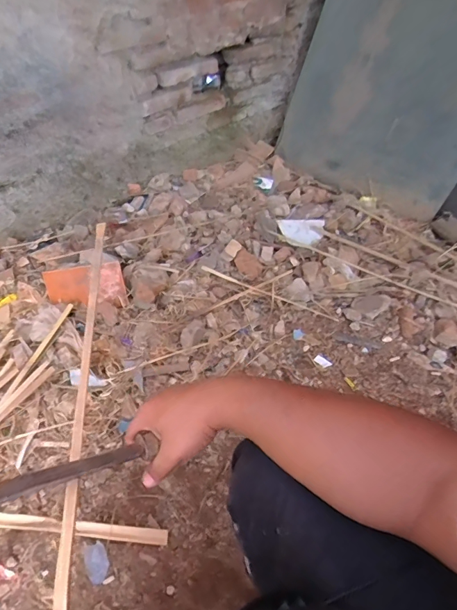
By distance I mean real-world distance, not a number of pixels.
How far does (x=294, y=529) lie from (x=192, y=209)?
1.174m

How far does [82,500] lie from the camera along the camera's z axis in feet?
2.686

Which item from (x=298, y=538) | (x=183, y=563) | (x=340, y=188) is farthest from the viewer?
(x=340, y=188)

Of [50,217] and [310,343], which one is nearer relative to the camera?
[310,343]

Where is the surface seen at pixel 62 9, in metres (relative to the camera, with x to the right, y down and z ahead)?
(-0.423, -0.752, 1.033)

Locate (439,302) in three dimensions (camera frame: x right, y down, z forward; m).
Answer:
(0.569, -0.007, 1.096)

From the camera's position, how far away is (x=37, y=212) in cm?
130.6

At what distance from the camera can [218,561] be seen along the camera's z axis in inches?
29.10

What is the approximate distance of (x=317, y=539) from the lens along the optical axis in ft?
1.319

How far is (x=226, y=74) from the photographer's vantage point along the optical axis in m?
1.508

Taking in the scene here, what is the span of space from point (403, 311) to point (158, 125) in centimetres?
100.7

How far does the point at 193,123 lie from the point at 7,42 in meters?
0.636

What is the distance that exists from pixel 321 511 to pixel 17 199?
124.2cm

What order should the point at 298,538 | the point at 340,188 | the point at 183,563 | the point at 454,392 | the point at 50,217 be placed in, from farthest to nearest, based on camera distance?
1. the point at 340,188
2. the point at 50,217
3. the point at 454,392
4. the point at 183,563
5. the point at 298,538

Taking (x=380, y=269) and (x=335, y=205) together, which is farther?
(x=335, y=205)

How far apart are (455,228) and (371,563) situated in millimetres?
1204

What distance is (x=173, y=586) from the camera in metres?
0.717

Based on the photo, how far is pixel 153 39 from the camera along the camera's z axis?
3.991 feet

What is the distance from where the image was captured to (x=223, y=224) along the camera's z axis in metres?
1.365

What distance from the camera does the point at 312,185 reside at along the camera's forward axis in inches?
61.45

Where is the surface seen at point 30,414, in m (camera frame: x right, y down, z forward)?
(-0.433, 0.239, 0.887)

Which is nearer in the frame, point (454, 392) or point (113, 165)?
point (454, 392)

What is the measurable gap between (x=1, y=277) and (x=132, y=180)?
0.540 metres
